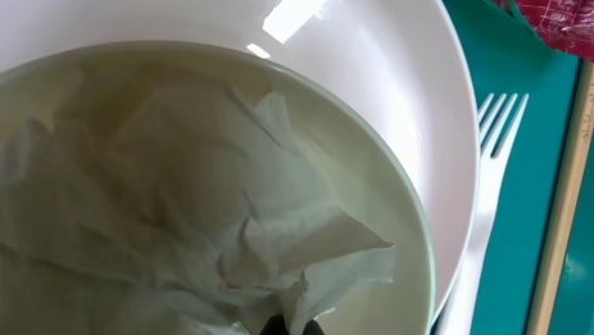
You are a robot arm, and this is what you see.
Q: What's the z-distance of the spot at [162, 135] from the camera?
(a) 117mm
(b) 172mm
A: (a)
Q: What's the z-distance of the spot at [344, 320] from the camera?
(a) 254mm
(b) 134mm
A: (b)
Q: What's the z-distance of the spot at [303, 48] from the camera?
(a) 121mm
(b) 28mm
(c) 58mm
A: (a)
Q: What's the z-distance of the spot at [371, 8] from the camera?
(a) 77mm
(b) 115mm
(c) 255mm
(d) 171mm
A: (b)
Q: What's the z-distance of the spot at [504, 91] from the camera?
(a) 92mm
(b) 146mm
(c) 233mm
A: (b)
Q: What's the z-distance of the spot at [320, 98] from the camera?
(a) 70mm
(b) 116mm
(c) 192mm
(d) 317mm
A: (b)
